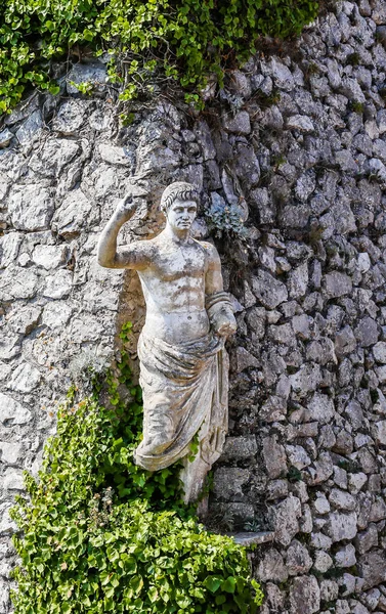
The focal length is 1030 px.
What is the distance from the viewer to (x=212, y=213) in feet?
20.7

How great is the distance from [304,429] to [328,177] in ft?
5.98

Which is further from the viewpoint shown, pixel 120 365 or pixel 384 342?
pixel 384 342

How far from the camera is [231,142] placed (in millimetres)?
6621

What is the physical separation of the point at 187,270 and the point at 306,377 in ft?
4.82

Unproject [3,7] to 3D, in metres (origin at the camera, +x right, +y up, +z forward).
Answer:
(-1.20, 1.90, 6.55)

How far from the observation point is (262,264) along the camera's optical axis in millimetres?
6594

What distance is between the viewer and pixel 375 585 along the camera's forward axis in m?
6.93

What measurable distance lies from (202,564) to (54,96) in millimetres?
3023

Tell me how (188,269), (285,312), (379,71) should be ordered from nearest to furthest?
(188,269) → (285,312) → (379,71)

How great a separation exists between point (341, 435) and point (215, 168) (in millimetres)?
1971

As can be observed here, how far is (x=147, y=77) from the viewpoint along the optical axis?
6137 mm

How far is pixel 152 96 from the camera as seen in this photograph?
6148mm

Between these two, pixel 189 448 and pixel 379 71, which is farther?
pixel 379 71

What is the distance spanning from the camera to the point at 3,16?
6574 millimetres

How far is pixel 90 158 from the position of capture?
20.6ft

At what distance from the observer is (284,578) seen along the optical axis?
6250 millimetres

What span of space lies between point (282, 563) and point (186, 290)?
1.83 meters

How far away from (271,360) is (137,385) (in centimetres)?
96

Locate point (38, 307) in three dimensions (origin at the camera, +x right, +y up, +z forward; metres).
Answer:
(-0.95, 0.00, 6.33)

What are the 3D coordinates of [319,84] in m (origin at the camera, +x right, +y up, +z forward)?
(0.91, 1.59, 7.39)

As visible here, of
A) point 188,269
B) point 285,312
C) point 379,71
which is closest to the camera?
point 188,269

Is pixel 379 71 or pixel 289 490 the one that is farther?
pixel 379 71
